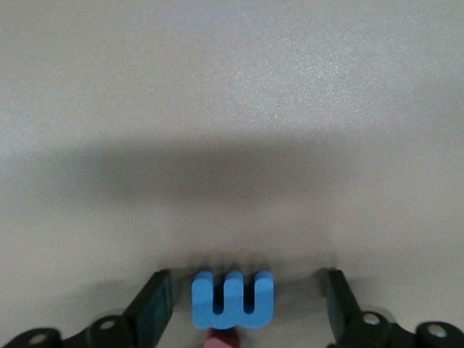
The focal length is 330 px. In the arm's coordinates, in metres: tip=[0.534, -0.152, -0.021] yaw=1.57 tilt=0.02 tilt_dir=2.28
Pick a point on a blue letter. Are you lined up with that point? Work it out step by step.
Blue letter: pixel (233, 299)
Spot straight below the gripper: (248, 281)
Gap right in the picture ~ -0.006 m
Gap up in the picture ~ 0.002 m
Picture right, in the arm's axes = (cos(yaw), sin(yaw)) = (cos(1.57), sin(1.57)) = (0.001, 1.000)
Picture up, in the arm's axes = (-sin(yaw), cos(yaw)) = (-1.000, 0.001)
Move = gap right * picture right + gap up * picture up = -0.006 * (0.001, 1.000) + 0.002 * (-1.000, 0.001) = (-0.002, -0.006) m
New position = tip + move = (0.534, -0.152) + (-0.002, -0.006) = (0.532, -0.158) m
Length of the move = sqrt((-0.002)**2 + (-0.006)**2) = 0.006 m
Lined up (within 0.02 m)? 0.006 < 0.02, so yes
